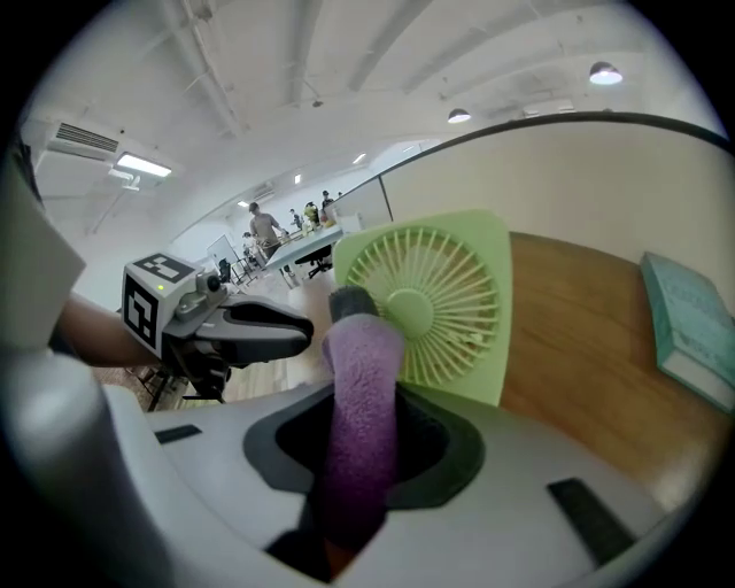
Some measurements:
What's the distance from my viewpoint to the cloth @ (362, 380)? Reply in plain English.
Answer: The camera is 8.0 centimetres from the cloth @ (362, 380).
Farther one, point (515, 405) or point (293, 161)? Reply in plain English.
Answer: Point (293, 161) is farther.
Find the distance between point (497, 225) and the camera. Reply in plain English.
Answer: Point (497, 225) sits about 8.6 centimetres away.
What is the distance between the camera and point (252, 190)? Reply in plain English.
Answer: Roughly 305.3 centimetres.
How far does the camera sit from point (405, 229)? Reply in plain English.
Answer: About 11.0 centimetres from the camera.
